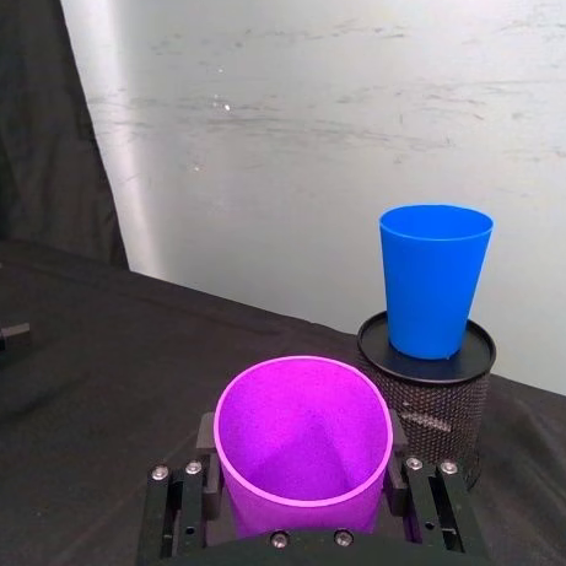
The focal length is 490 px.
To pick up the blue cup near column 435, row 243, how wide is it across, in centimetres? Format: JSON
Answer: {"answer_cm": 5.0}
What's the biggest dimension of the blue cup near column 435, row 243, in centimetres? Format: JSON
Answer: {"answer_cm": 9.6}
I'd like the distance from the camera to the purple cup near column 302, row 424. Answer in centimetres. Format: JSON
Answer: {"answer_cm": 17.1}
